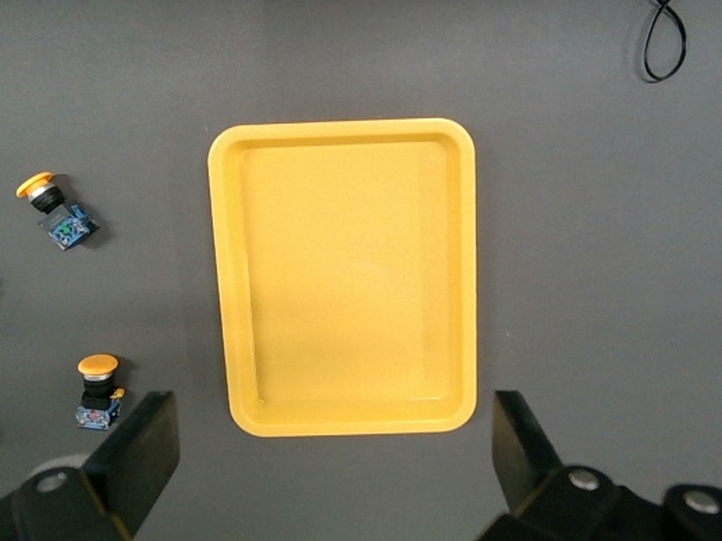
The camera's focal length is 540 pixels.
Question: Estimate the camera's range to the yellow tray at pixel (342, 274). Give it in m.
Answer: 0.582 metres

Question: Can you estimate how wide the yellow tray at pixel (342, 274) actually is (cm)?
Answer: 26.7 centimetres

